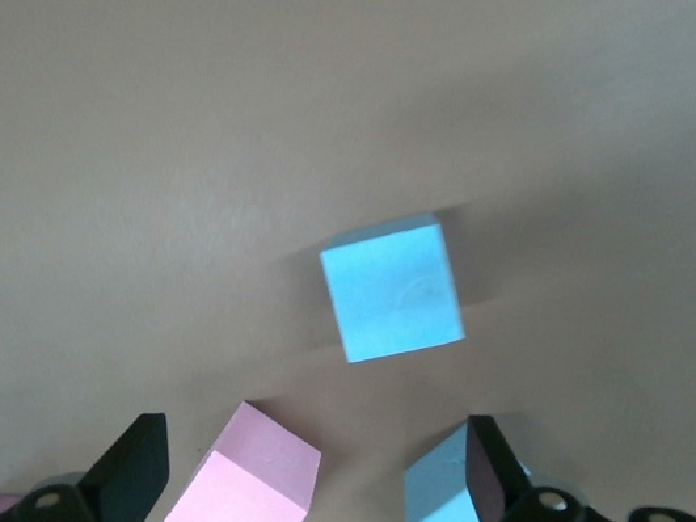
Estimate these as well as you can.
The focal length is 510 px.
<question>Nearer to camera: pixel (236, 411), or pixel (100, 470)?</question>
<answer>pixel (100, 470)</answer>
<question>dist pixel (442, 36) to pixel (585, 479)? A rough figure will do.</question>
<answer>11 inches</answer>
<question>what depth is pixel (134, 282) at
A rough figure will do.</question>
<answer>13 inches</answer>
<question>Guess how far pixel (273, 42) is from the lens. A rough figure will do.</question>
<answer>11 inches</answer>
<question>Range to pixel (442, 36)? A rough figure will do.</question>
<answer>11 inches</answer>
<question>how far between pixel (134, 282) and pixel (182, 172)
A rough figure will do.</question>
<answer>3 inches</answer>
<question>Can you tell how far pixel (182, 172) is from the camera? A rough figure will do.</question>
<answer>12 inches</answer>
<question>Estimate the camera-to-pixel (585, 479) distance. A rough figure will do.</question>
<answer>13 inches</answer>
